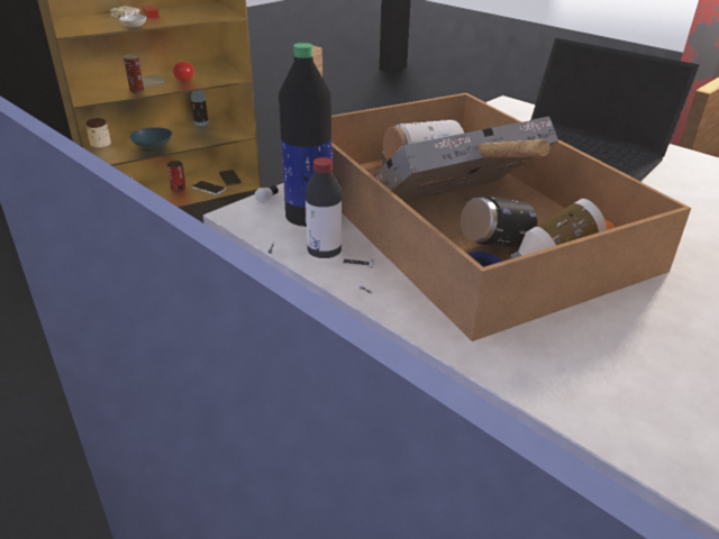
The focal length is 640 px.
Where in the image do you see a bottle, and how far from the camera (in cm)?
(563,228), 98.5 cm

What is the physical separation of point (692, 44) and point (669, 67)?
3.817ft

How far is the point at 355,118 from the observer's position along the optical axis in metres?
1.32

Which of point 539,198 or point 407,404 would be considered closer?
point 407,404

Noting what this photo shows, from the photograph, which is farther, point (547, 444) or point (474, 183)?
point (474, 183)

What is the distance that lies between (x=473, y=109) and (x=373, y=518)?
109.6cm

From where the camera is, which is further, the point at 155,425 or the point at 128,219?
the point at 155,425

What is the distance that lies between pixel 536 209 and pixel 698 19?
159.6 centimetres

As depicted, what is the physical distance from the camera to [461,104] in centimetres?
143.3

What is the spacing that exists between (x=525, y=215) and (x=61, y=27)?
6.471 feet

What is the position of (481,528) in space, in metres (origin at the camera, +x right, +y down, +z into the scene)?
(0.076, 0.160, 0.396)

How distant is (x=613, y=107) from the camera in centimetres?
147.2

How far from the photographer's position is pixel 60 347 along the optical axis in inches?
40.55

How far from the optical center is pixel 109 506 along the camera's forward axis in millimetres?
1276

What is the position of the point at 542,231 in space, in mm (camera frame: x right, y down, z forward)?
(282, -58, 988)

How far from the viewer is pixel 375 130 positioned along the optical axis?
136.2cm

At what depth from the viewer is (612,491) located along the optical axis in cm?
32.5

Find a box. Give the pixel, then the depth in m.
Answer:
(457, 160), 1.065 m

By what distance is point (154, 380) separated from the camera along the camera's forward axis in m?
0.75
